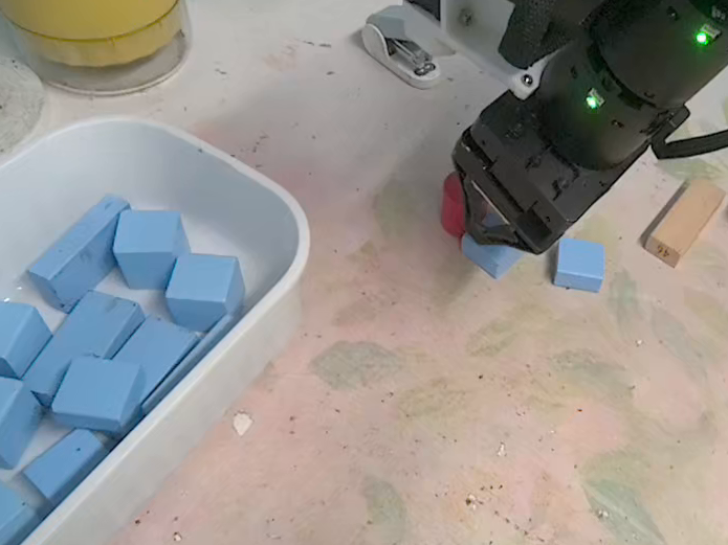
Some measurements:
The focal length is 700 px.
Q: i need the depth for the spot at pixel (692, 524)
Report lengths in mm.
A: 341 mm
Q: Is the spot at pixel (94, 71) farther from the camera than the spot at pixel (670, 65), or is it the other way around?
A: the spot at pixel (94, 71)
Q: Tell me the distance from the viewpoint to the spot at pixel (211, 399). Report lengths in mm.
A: 359 mm
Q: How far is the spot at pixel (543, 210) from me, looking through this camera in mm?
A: 320 mm
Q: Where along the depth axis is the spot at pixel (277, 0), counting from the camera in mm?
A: 619 mm
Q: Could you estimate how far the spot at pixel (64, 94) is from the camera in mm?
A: 540 mm
